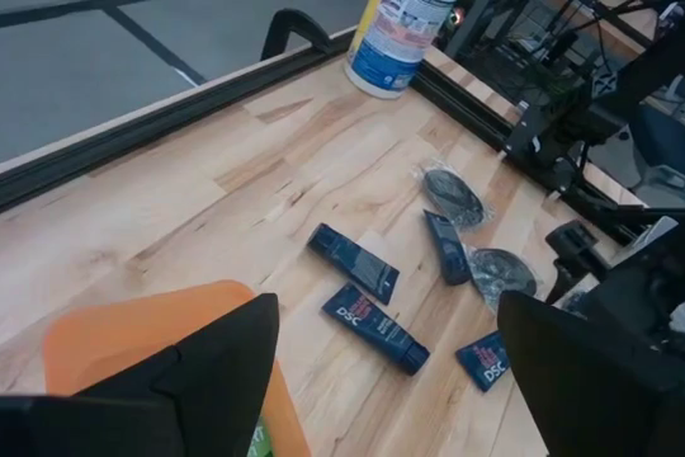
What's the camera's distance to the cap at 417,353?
about 37.1 centimetres
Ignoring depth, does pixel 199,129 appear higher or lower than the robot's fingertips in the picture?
higher
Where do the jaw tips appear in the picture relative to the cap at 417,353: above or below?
above
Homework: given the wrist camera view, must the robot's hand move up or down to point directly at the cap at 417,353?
down
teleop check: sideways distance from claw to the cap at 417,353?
4.4 centimetres to the right
